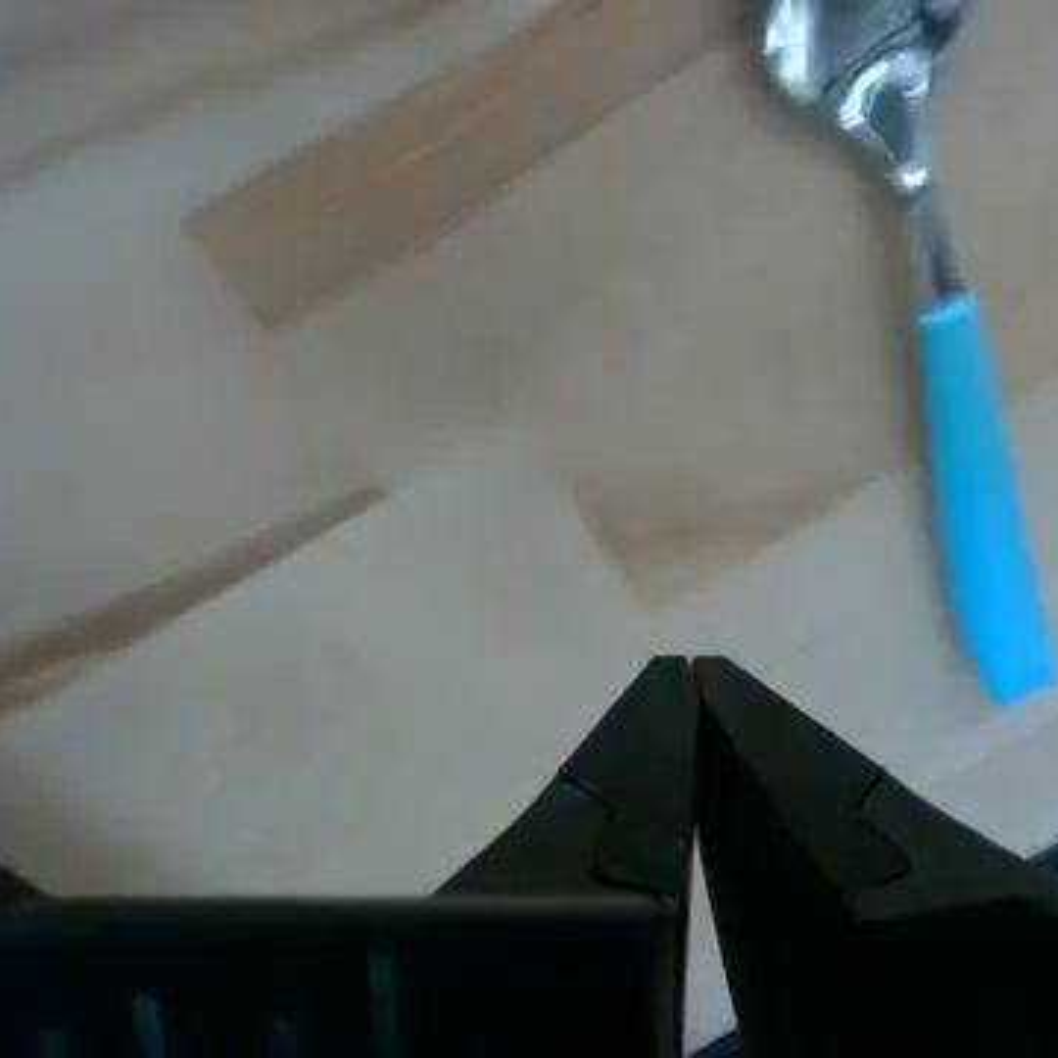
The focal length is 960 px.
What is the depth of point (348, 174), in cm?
11.1
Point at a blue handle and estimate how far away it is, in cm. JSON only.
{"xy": [971, 465], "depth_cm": 16.2}
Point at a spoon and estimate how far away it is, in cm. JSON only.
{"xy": [847, 48], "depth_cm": 12.1}
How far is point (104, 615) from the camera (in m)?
0.131
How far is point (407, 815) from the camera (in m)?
0.172
